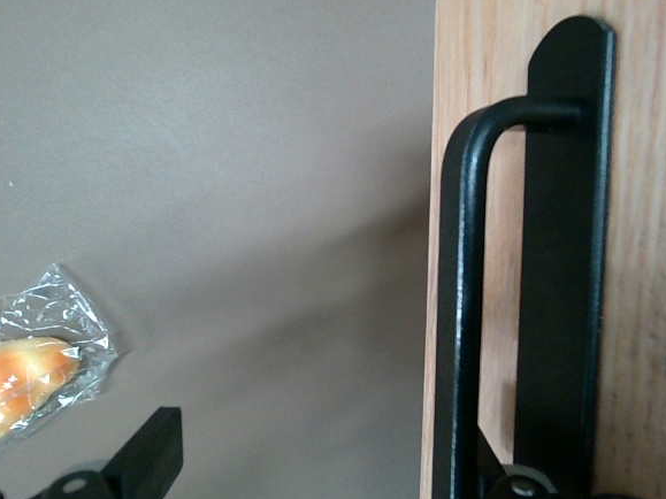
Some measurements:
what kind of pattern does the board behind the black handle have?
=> light wood grain
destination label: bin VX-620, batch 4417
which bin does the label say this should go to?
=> it should go to bin VX-620.
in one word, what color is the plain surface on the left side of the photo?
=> gray
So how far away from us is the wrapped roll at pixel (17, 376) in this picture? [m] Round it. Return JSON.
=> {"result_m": 0.28}
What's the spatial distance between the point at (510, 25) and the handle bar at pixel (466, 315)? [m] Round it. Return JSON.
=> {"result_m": 0.09}
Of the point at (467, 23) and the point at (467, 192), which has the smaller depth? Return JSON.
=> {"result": "point at (467, 192)"}
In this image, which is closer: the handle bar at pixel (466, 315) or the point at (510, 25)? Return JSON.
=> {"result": "handle bar at pixel (466, 315)"}
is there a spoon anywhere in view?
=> no, there isn't one
